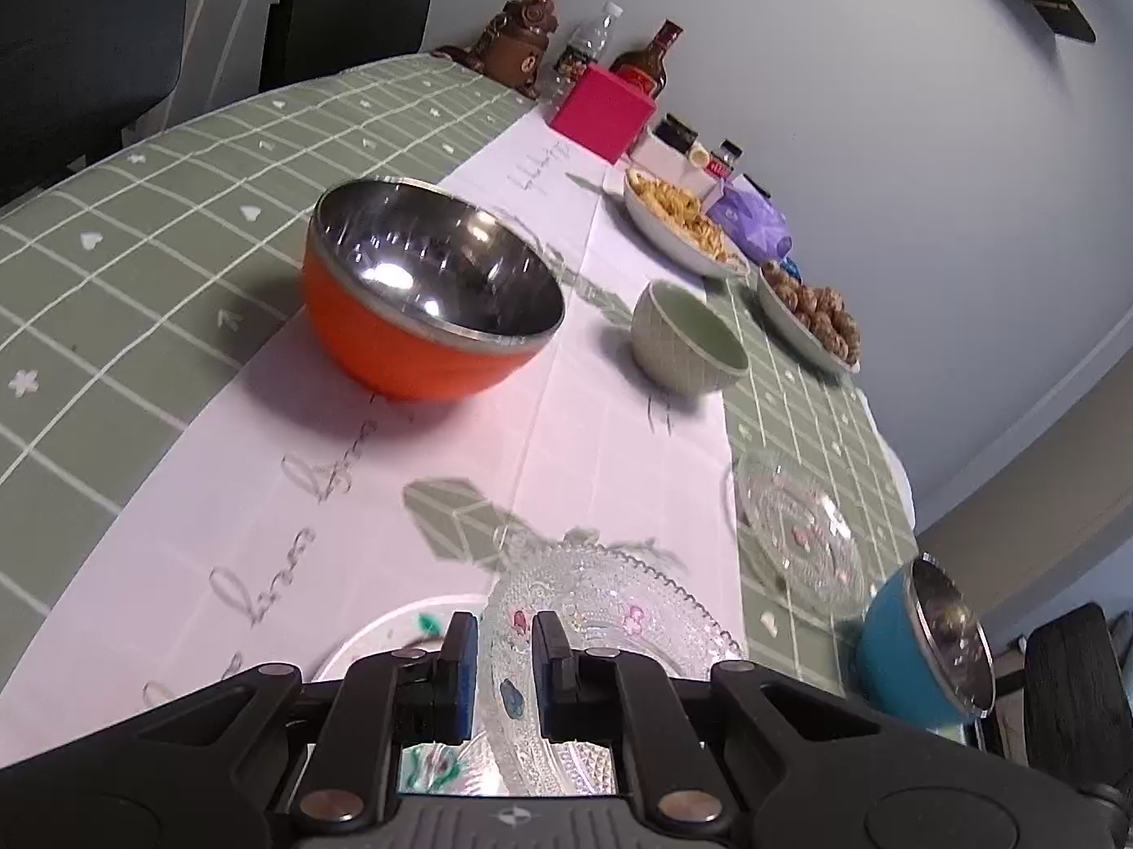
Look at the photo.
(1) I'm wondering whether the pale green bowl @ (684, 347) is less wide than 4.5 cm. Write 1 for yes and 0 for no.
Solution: 0
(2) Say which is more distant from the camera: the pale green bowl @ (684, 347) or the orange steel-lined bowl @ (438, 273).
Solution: pale green bowl
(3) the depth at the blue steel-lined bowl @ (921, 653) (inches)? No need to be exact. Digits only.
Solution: 12
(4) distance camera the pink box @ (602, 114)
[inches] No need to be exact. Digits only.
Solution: 30
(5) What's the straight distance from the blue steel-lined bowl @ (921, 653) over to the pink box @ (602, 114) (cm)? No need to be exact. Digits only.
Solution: 78
